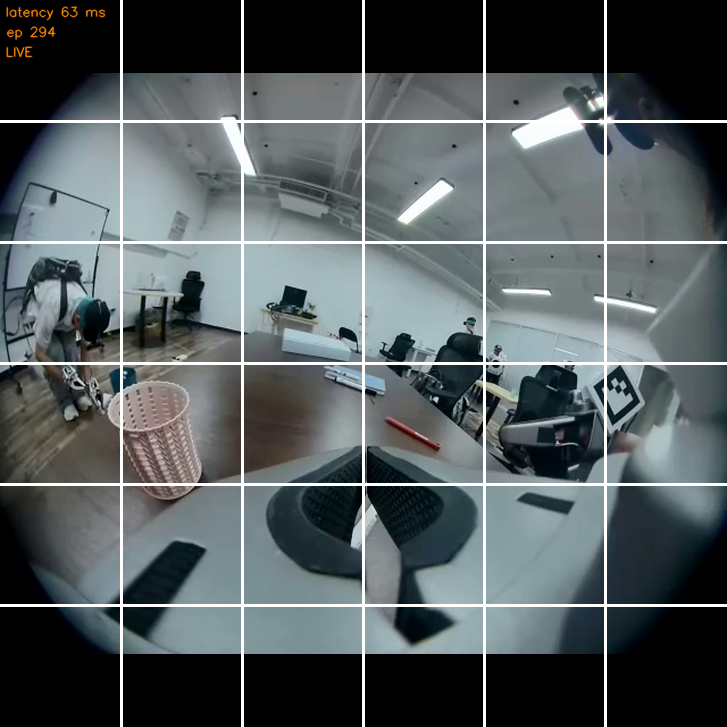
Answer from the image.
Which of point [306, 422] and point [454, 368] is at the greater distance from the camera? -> point [454, 368]
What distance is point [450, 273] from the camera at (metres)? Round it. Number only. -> 3.7
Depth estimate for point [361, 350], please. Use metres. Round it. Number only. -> 4.0
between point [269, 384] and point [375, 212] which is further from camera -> point [375, 212]
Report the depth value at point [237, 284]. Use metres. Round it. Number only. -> 3.0
